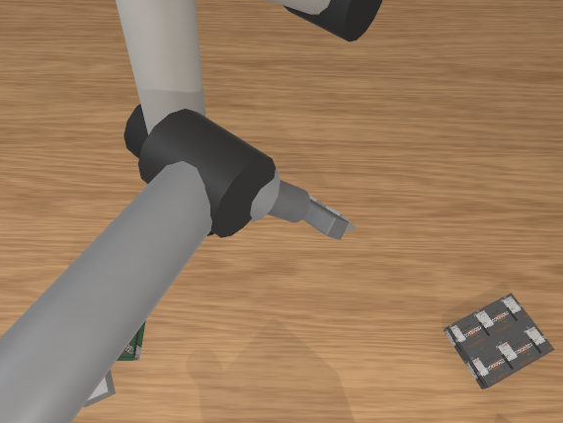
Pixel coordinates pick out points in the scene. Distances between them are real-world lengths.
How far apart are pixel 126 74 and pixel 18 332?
745mm

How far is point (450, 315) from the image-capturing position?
628 mm

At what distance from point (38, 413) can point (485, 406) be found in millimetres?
549

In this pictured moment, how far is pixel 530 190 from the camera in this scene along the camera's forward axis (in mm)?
736

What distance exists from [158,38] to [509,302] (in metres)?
0.589

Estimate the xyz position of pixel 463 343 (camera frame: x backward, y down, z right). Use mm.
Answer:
(-581, 187, 259)

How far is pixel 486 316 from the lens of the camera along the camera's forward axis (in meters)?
0.599

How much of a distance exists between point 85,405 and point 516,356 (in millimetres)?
599

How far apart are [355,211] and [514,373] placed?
0.335 meters

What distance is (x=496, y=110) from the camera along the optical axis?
2.731 feet

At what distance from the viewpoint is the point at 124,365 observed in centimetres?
60.3

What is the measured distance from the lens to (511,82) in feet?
2.856

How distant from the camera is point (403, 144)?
0.793m

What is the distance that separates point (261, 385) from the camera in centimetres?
58.4

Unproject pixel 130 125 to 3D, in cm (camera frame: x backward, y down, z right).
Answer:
(-56.1, -11.7, -20.3)

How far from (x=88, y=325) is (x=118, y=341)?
0.028 metres

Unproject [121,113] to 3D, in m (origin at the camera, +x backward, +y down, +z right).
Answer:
(-0.846, -0.200, -0.324)

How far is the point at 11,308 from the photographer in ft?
2.126
